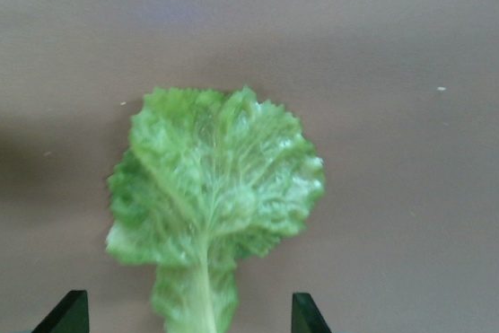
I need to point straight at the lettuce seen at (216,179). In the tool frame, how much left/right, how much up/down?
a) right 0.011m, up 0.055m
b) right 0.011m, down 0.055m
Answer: a)
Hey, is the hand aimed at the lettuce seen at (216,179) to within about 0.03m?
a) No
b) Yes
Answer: a)
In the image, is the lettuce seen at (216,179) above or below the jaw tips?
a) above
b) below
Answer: a)
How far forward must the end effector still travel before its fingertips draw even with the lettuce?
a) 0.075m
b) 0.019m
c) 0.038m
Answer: b)
